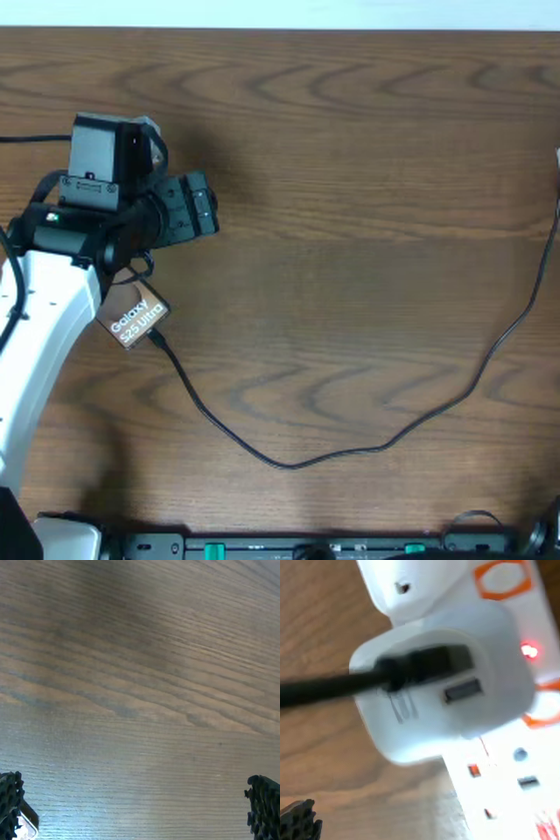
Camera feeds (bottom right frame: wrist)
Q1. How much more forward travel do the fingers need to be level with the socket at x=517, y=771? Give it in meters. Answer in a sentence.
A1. Measured along the approach axis, the fingertips are short of the socket at x=517, y=771 by 0.033 m.

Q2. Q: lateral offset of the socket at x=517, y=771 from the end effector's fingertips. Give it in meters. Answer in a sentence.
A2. The horizontal offset in the image from the tool tip to the socket at x=517, y=771 is 0.033 m right.

